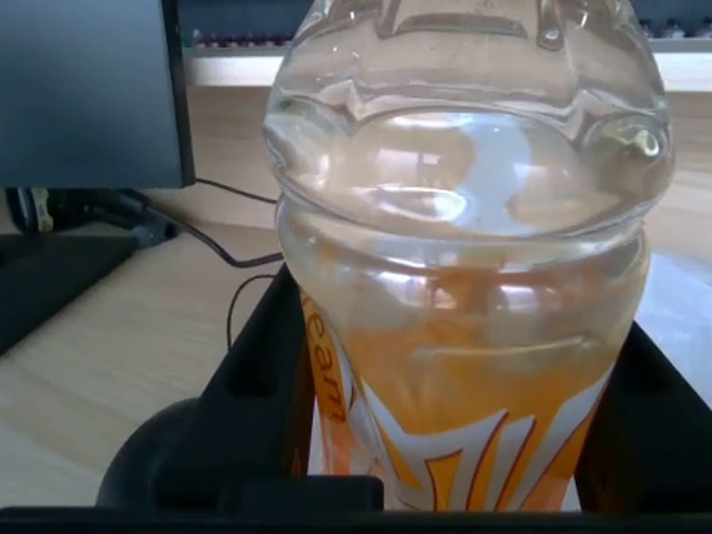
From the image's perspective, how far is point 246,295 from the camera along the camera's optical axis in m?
0.420

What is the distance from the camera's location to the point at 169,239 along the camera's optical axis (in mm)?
526

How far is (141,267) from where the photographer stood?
0.479 m

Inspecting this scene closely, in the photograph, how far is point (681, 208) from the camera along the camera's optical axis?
36.4cm

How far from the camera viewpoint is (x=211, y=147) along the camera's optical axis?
0.490m

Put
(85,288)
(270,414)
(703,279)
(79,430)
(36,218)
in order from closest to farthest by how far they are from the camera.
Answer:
(270,414) < (703,279) < (79,430) < (85,288) < (36,218)

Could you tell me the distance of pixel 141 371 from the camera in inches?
13.57

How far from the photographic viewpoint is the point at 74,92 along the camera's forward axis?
0.339 metres

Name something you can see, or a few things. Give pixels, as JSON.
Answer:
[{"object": "bottle", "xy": [465, 297]}]

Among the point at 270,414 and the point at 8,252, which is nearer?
the point at 270,414

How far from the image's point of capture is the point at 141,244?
0.508 m

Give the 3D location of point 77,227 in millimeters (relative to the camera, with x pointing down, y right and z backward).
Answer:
(-43, -301, -557)

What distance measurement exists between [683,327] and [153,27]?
0.351m

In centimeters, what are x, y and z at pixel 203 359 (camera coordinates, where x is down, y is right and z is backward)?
(6.5, -10.5, -35.1)

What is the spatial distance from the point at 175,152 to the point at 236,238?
0.179m

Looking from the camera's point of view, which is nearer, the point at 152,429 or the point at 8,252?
the point at 152,429

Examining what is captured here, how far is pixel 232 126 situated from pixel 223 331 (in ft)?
0.659

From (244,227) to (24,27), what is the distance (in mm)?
241
